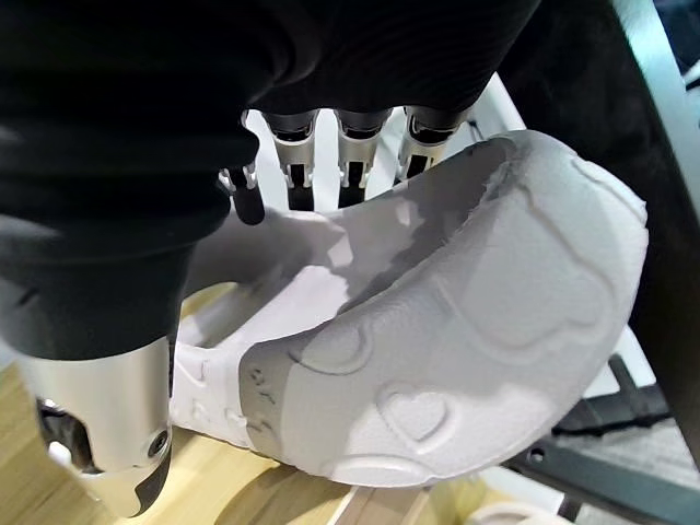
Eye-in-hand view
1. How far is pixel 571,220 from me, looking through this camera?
7.3 cm
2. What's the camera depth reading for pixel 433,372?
7.9 cm
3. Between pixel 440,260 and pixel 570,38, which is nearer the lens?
pixel 440,260
